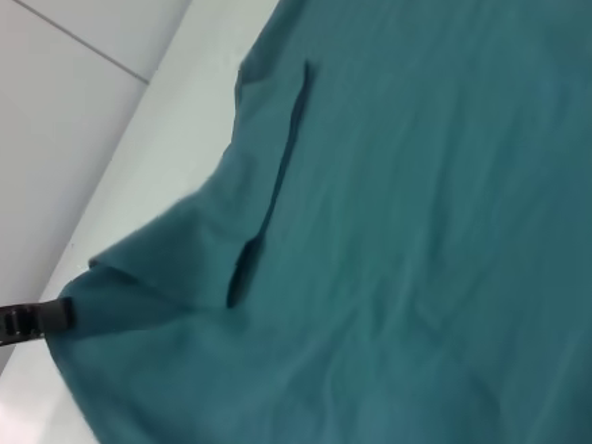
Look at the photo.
Q: Where along the depth axis is the point at (123,19), counting from the camera, in mm?
A: about 976 mm
Q: Which is nearest the camera out of the point at (488,182) and the point at (135,218)?
A: the point at (488,182)
Q: Compute the depth of the point at (375,240) in camera coordinates. Report lengths in mm.
A: about 427 mm
Q: Tell me how far it is between the point at (123,19) and the point at (400,264). Report lengths in mm.
A: about 681 mm
Q: How far is it from the point at (488,182) over to the point at (135,218), in mm?
A: about 460 mm
Q: Quick one: depth of the point at (129,58), in mm?
A: about 981 mm
Q: Give me the range from the camera to the point at (400,264). Report lengths in mm.
A: about 398 mm
Q: I want to know how far the point at (527,11) is from the camera. Report lengths in mm.
A: about 402 mm
